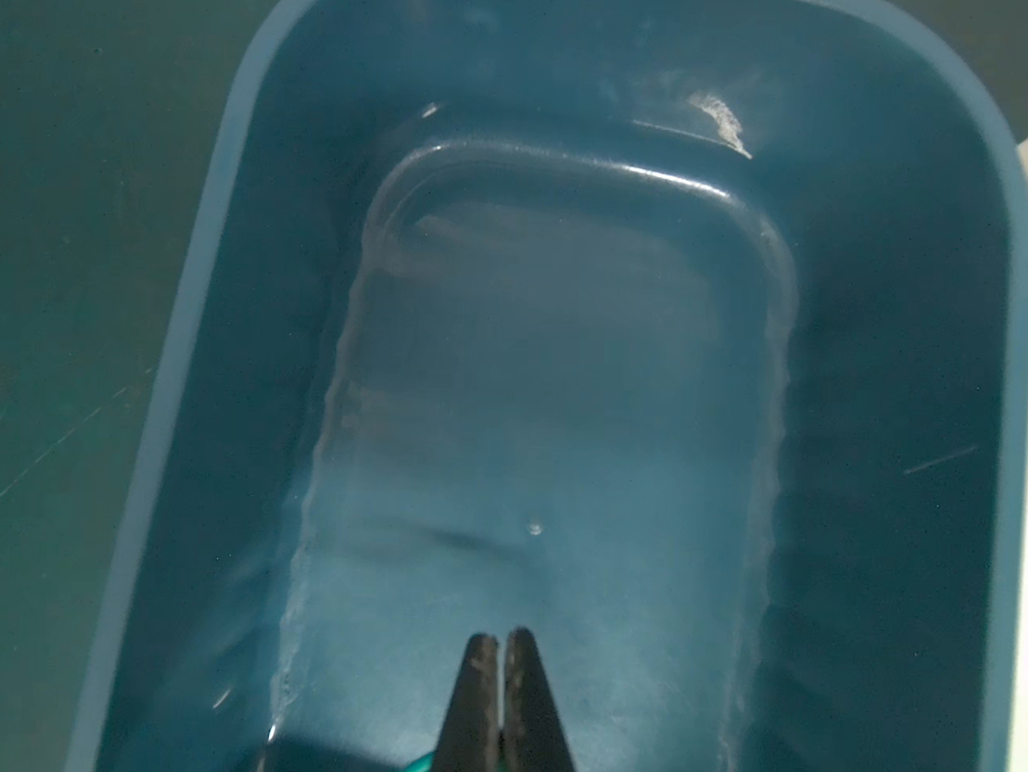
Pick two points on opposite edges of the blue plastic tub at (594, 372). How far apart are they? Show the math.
Real size ≈ 16.6 cm
Edges: (157, 382), (1024, 425)
Size in pixels = √((1024 − 157)² + (425 − 382)²) = 868 px
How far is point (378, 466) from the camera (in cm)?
16.0
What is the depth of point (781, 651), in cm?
14.9
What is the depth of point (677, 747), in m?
0.153
